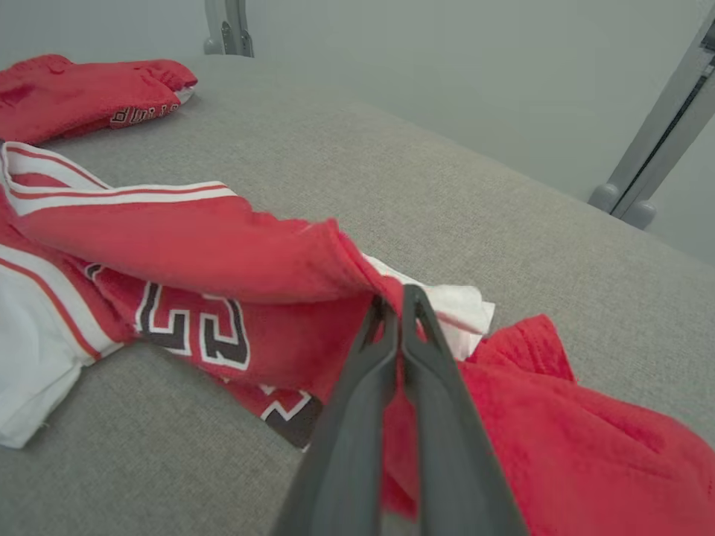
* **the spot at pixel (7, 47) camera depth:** 62 centimetres
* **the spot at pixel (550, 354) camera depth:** 19 centimetres
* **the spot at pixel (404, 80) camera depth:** 77 centimetres
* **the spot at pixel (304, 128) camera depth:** 38 centimetres
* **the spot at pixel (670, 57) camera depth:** 47 centimetres
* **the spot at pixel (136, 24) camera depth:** 76 centimetres
